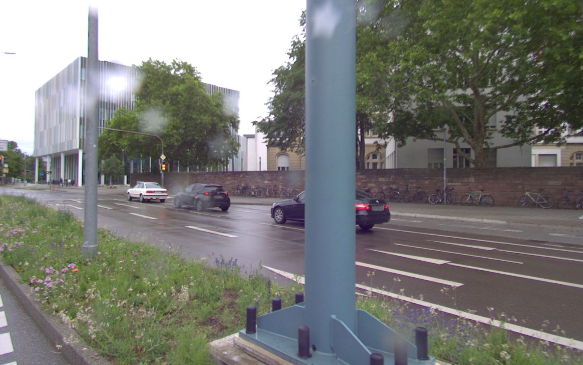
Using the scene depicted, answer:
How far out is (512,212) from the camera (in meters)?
18.4

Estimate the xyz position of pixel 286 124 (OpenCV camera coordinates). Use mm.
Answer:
(-359, -4080, 26844)

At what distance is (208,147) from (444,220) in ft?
110

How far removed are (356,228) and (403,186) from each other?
1421cm

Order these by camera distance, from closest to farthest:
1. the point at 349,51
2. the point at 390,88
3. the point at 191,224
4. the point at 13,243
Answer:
1. the point at 349,51
2. the point at 13,243
3. the point at 191,224
4. the point at 390,88

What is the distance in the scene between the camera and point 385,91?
20.2 meters

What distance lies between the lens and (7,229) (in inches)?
317

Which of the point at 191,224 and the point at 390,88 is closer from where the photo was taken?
the point at 191,224

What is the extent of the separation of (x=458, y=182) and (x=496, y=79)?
961cm

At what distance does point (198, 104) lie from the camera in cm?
4369

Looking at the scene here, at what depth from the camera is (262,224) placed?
558 inches

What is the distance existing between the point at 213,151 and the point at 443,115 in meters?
30.7

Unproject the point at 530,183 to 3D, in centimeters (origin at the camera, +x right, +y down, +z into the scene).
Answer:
(1305, 2, 2105)

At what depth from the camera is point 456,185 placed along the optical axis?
23012 millimetres

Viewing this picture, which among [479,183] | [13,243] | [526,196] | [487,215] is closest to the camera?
[13,243]

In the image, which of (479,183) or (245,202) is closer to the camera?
(479,183)

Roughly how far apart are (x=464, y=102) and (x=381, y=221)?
21689 mm

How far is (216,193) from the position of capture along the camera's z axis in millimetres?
19350

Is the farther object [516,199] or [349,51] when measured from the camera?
[516,199]

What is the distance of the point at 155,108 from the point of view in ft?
130

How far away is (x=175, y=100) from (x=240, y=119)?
796cm

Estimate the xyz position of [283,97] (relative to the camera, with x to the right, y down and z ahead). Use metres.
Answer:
(-0.56, -5.78, 25.87)

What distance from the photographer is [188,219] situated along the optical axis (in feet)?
49.5
